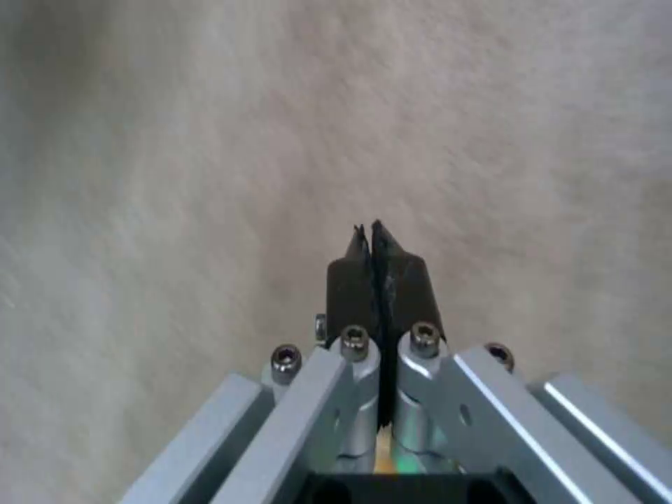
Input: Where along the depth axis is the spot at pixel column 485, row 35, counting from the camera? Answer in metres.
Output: 0.305
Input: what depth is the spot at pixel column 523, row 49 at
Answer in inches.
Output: 11.7
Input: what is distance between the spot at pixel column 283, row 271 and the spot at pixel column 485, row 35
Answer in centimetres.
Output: 24.1
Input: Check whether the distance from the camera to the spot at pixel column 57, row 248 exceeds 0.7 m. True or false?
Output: False.
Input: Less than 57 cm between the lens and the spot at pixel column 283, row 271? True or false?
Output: True.
